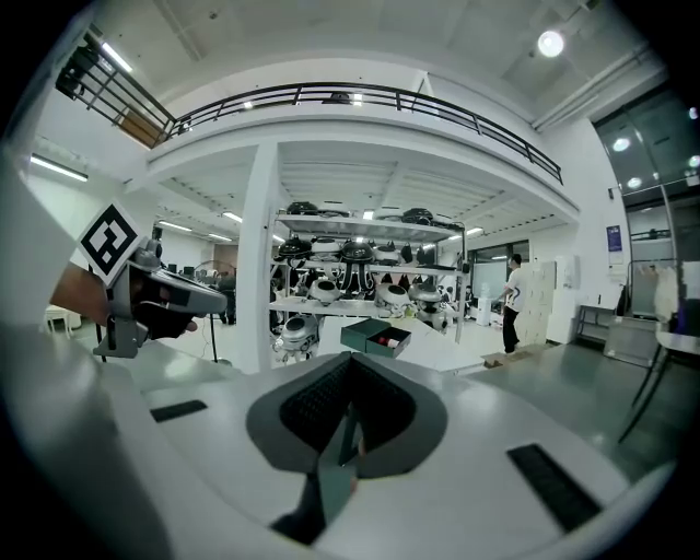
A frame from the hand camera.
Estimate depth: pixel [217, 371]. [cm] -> 127.4
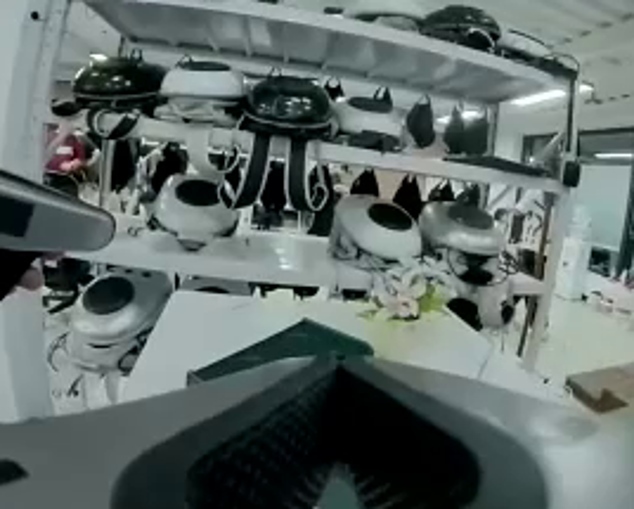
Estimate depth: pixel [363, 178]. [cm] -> 173.9
